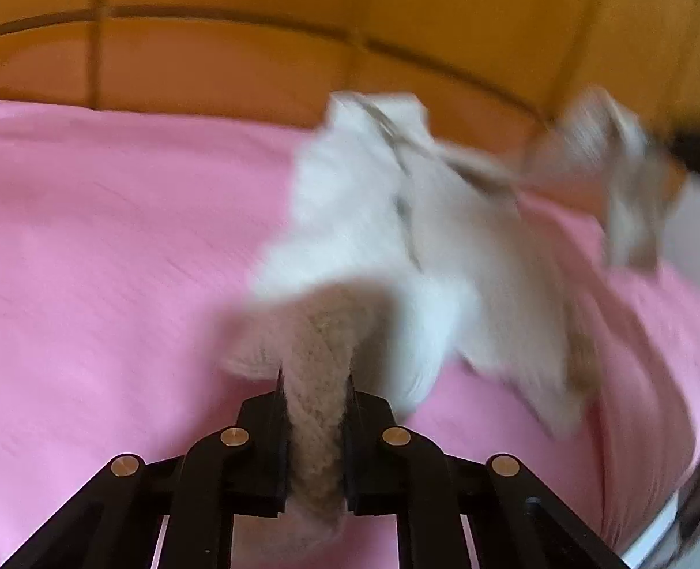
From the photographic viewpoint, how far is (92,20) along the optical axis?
31.5cm

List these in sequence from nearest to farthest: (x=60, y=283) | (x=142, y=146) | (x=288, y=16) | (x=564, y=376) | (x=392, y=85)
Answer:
(x=60, y=283) < (x=564, y=376) < (x=142, y=146) < (x=288, y=16) < (x=392, y=85)

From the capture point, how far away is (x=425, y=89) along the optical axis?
520 mm

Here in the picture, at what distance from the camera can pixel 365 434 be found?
80 mm

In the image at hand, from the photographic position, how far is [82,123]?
331mm

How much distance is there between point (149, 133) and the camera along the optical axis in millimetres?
349

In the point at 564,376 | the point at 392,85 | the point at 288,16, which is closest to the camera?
the point at 564,376

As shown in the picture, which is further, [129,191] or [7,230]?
[129,191]

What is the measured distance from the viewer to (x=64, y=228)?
20.0 cm

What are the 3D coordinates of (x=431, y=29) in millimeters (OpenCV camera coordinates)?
(139, -395, 445)

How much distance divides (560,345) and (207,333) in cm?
24.0

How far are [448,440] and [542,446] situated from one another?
8.0 cm

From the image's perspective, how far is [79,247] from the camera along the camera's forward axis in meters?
0.195

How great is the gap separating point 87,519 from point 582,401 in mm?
302

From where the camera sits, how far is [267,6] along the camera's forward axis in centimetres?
38.5

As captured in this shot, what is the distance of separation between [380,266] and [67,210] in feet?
0.804

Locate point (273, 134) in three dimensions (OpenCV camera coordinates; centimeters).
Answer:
(-9.7, -19.9, 43.4)

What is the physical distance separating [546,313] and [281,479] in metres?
0.228

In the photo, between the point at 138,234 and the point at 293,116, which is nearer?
the point at 138,234

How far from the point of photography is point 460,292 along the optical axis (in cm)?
21.8

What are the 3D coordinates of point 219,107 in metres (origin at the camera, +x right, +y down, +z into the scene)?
(-0.196, -0.275, 0.478)

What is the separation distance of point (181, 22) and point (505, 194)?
50.2cm

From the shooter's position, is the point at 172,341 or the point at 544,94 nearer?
the point at 172,341
